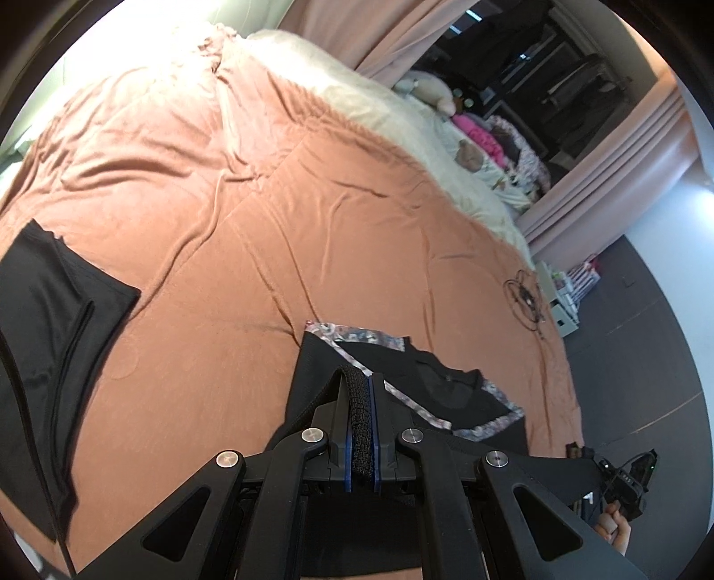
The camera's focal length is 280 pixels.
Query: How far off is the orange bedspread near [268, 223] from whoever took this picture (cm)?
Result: 40.3 cm.
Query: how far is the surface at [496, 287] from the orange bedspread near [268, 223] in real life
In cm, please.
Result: 66.2 cm.
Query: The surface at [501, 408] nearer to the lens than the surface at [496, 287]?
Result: Yes.
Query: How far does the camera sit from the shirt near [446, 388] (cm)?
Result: 41.7 cm.
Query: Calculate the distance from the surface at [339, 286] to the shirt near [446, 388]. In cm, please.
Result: 23.7 cm.
